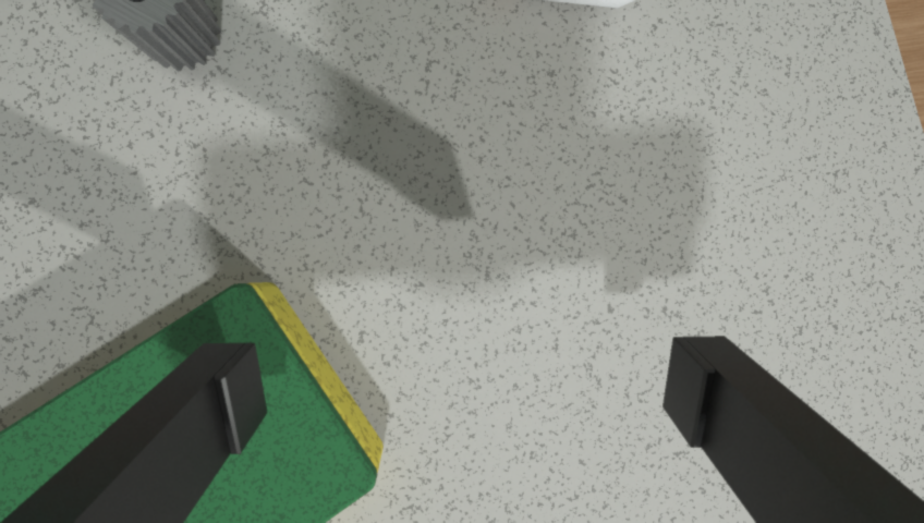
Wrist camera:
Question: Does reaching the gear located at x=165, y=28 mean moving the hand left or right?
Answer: Left.

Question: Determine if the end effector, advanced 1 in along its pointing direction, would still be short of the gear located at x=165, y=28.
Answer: Yes.

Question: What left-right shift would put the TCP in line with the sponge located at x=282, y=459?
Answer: 4.7 cm to the left.

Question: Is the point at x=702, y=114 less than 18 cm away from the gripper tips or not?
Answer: Yes.

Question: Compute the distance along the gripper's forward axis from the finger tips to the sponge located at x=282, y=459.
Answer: 0.6 cm.

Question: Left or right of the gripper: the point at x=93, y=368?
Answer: Left.

